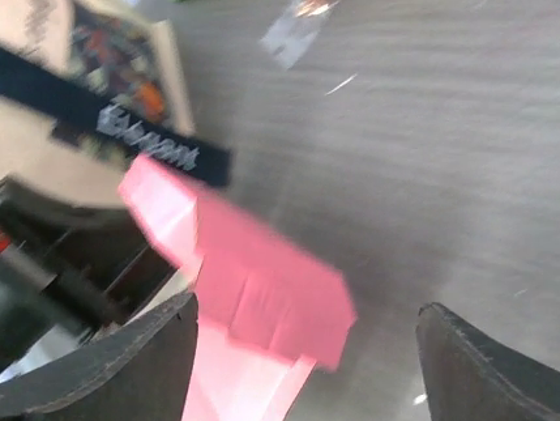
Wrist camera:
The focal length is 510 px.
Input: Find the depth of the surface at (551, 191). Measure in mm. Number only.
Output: 268
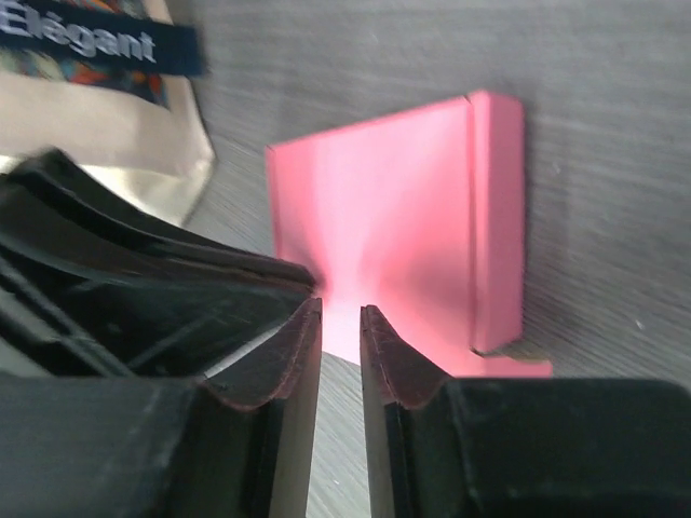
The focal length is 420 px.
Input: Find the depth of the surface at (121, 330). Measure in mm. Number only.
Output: 168
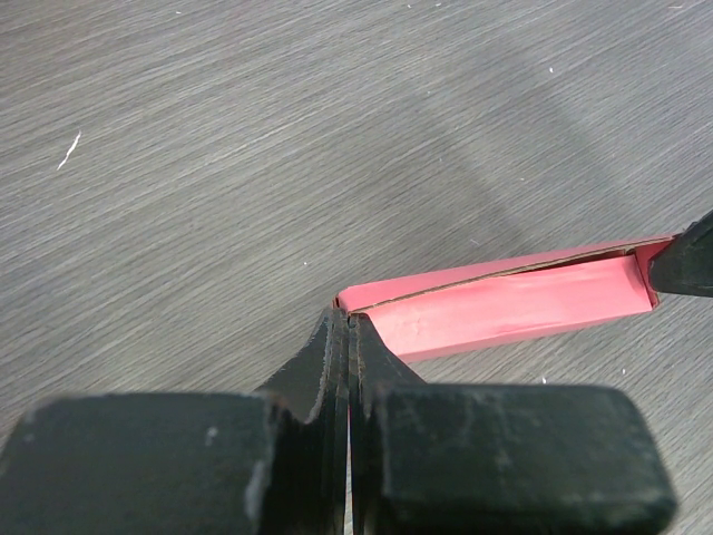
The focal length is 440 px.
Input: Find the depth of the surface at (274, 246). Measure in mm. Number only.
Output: 242
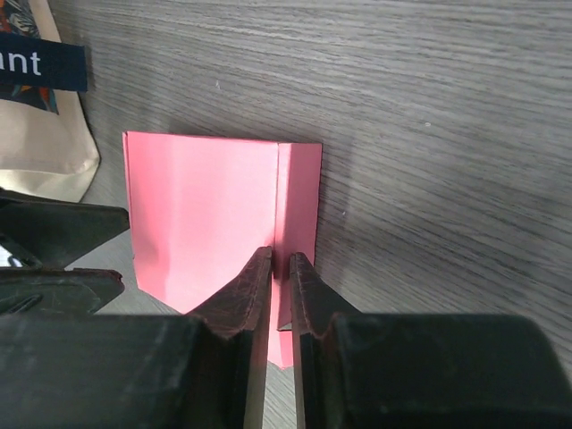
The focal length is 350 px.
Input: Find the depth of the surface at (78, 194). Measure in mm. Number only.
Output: 348
